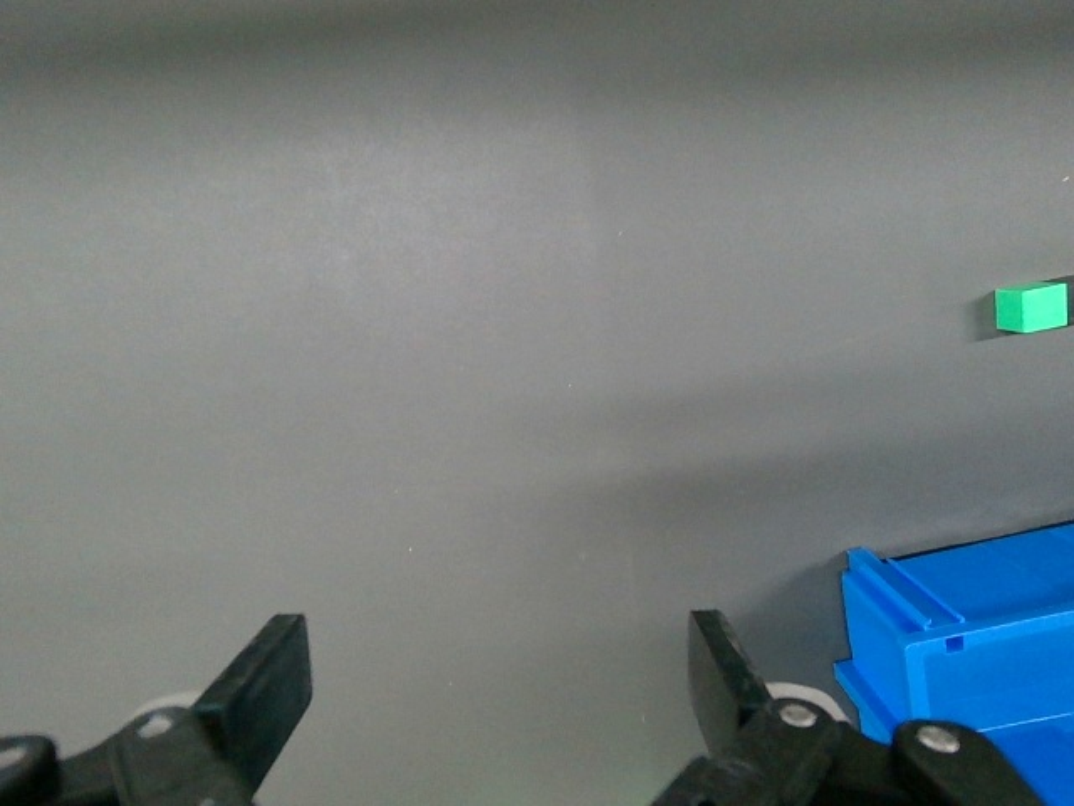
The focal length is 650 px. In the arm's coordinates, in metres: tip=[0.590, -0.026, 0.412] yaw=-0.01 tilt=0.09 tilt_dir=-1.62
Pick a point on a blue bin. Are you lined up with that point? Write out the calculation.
Blue bin: at (960, 630)
Where the gripper would land: (532, 398)
Offset right in the picture ≈ 0.308 m
Offset up in the picture ≈ -0.154 m
Picture right, in the arm's axes = (cos(yaw), sin(yaw)) = (cos(-0.01), sin(-0.01)) = (1.000, -0.010)
Picture up, in the arm's axes = (-sin(yaw), cos(yaw)) = (0.010, 1.000)
Move = offset right × picture right + offset up × picture up = 0.308 × (1.000, -0.010) + (-0.154) × (0.010, 1.000) = (0.306, -0.157) m
Goal = tip + move = (0.590, -0.026) + (0.306, -0.157) = (0.896, -0.183) m
Distance to move = √(0.306² + (-0.157)²) = 0.344 m
Lined up (within 0.02 m)? 0.344 ≥ 0.02, so no
